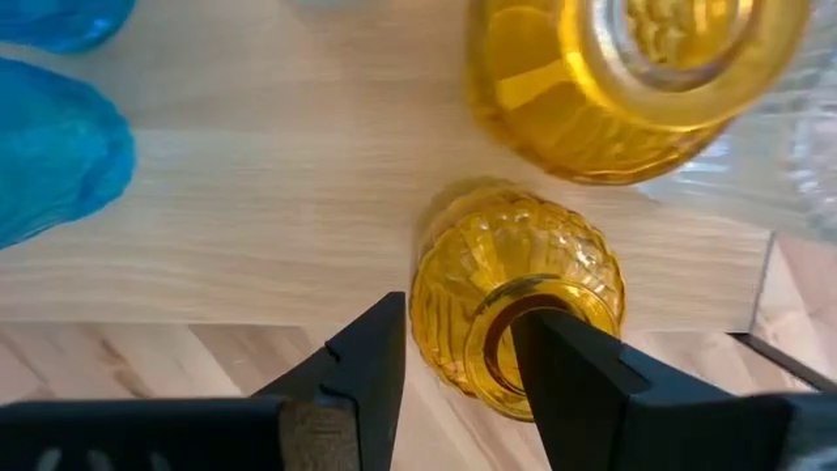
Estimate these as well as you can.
tool-frame planar fingertip move to the amber vase at (515, 308):
11 mm to the right, 4 mm up.
